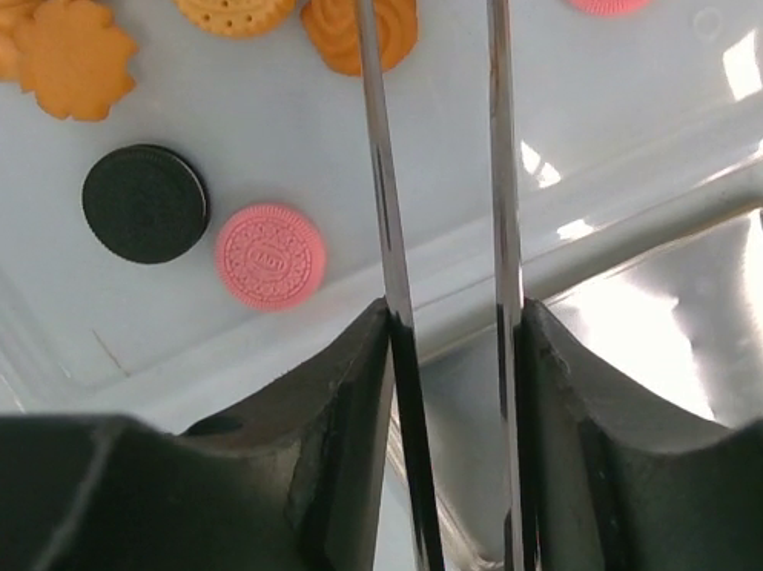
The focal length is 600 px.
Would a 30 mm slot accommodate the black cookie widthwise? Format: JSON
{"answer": false}
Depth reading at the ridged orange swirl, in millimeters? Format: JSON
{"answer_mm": 210}
